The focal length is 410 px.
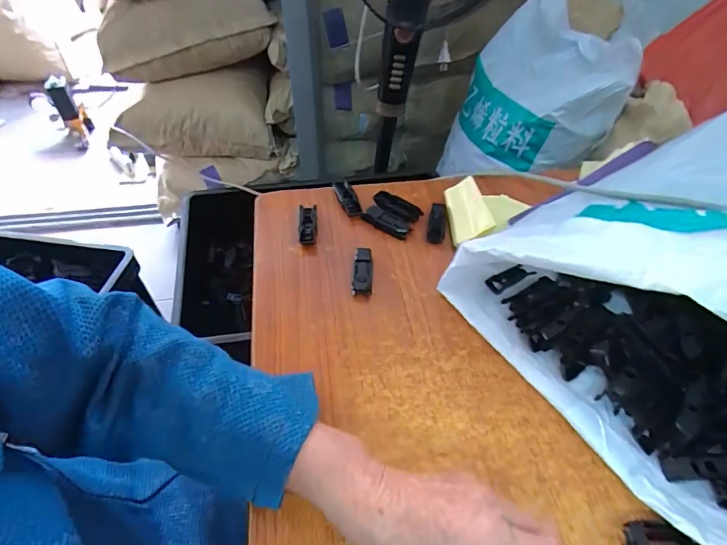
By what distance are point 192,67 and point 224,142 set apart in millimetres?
216

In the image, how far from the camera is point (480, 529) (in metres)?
0.231

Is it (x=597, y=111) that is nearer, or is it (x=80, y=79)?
(x=597, y=111)

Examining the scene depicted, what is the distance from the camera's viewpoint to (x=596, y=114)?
70.8cm

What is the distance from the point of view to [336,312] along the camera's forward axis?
0.424 m

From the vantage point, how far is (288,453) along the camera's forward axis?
0.852 feet

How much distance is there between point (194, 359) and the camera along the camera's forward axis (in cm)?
29.1

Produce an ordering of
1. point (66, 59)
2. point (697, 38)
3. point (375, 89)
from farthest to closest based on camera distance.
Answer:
point (66, 59)
point (375, 89)
point (697, 38)

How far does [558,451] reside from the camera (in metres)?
0.342

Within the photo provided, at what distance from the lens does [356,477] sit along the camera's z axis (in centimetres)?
25.7

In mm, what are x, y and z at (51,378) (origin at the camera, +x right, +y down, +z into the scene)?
(-184, 63, 244)

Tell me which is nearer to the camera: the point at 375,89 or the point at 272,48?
the point at 375,89

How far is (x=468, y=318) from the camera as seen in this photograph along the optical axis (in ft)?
1.370

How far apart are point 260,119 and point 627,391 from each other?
1.173 m

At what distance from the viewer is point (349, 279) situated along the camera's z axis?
44.7 centimetres

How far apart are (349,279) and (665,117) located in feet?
1.840

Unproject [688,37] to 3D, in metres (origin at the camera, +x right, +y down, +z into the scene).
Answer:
(0.548, -0.397, 0.698)

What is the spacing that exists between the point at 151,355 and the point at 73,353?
4.4 centimetres

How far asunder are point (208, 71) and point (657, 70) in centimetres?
105.8

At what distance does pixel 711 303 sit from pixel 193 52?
1238mm

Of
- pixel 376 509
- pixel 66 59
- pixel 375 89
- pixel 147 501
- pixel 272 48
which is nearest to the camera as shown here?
pixel 376 509

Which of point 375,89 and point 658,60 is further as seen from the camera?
point 375,89

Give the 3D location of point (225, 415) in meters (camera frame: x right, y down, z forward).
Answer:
(-0.091, 0.094, 0.273)
